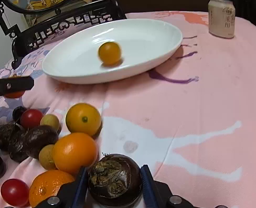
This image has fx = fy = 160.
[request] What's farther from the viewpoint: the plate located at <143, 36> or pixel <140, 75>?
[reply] The plate located at <143, 36> is more distant.
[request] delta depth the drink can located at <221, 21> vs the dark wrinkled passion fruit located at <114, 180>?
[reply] It's 178 mm farther away.
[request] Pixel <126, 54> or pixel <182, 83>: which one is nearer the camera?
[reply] Pixel <182, 83> sits closer.
